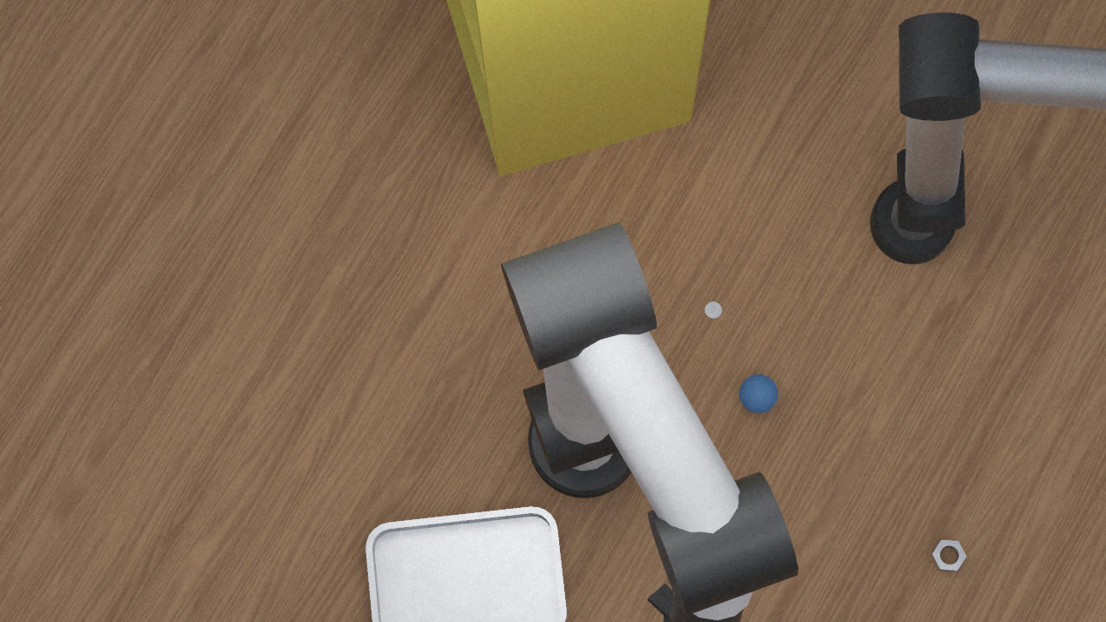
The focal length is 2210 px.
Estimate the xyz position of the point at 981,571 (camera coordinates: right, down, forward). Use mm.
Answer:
(465, 283, 2403)

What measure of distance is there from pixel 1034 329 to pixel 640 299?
843mm

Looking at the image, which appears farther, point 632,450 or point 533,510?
point 533,510

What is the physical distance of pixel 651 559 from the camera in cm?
241.0

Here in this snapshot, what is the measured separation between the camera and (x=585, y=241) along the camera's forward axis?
177.8cm

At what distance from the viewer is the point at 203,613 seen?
2.404m

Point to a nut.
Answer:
(956, 549)

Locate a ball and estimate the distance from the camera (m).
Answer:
[759,393], 2.406 m

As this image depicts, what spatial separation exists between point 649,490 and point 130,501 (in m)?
0.809

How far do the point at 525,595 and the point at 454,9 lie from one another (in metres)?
0.678

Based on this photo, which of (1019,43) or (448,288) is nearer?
(1019,43)

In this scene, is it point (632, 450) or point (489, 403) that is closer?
point (632, 450)

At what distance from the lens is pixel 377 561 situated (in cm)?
241.1

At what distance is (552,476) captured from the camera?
7.863 ft

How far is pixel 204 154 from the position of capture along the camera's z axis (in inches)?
99.16

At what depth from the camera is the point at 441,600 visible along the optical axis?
240.1 cm

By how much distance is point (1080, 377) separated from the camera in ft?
8.033

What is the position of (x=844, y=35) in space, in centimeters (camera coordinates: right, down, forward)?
(33.5, -31.6, 254.0)

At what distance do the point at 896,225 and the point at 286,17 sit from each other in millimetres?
738
